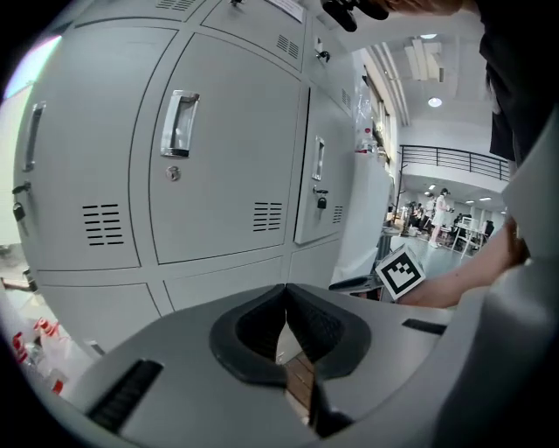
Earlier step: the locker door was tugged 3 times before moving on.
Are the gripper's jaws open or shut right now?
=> They look slightly open.
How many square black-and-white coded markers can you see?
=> There is one black-and-white coded marker.
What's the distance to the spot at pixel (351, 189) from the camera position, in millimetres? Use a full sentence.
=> The distance between the camera and the spot at pixel (351, 189) comes out to 496 mm.
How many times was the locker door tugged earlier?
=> 3 times.
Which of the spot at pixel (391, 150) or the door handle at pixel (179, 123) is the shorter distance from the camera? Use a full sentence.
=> Between the door handle at pixel (179, 123) and the spot at pixel (391, 150), the nearer to the camera turns out to be the door handle at pixel (179, 123).
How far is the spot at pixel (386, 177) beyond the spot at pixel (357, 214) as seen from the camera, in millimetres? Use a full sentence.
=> The distance from the camera to the spot at pixel (386, 177) minus the distance to the spot at pixel (357, 214) comes out to 129 mm.
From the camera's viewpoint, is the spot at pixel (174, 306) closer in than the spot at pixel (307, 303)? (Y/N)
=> N
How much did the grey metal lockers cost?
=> I can't tell that from the photo.
